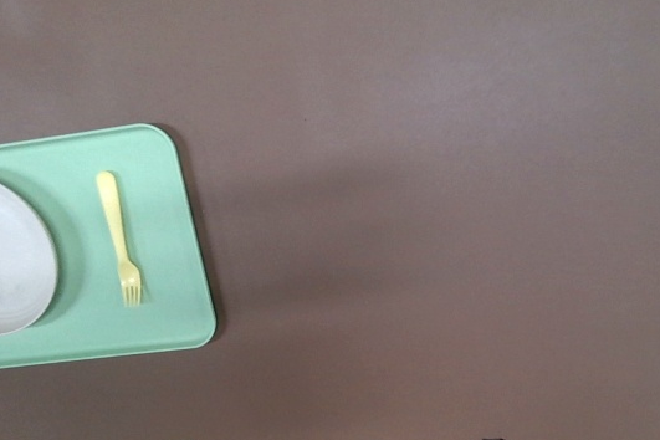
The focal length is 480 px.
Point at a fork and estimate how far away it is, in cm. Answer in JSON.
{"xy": [108, 188], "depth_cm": 53.9}
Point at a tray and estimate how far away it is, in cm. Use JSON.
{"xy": [86, 325], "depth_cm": 59.3}
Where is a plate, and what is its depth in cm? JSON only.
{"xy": [14, 257], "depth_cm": 56.9}
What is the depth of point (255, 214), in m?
0.544
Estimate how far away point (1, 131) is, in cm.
53.2
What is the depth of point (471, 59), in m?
0.485
